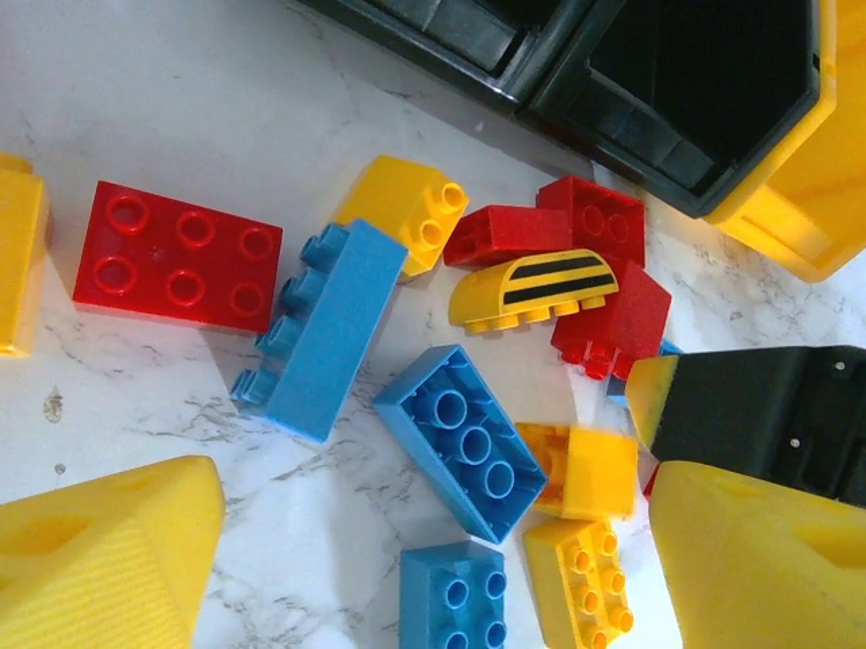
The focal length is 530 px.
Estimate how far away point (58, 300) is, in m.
0.14
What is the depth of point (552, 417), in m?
0.23
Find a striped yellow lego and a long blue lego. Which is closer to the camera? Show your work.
Striped yellow lego: pixel (536, 287), depth ≈ 19.0 cm
Long blue lego: pixel (314, 348), depth ≈ 14.5 cm
Comparison: 14.5 < 19.0
Answer: long blue lego
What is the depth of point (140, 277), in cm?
13.4
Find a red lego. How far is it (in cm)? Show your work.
Pixel: (160, 256)
Endpoints: (169, 316), (193, 205)
Apparent size = √((193 − 169)² + (316 − 205)²) = 114 px
Actual size ≈ 3.1 cm
Distance from the camera = focal length × actual size / apparent size = 530 × 3.1 / 114 = 14.4 cm
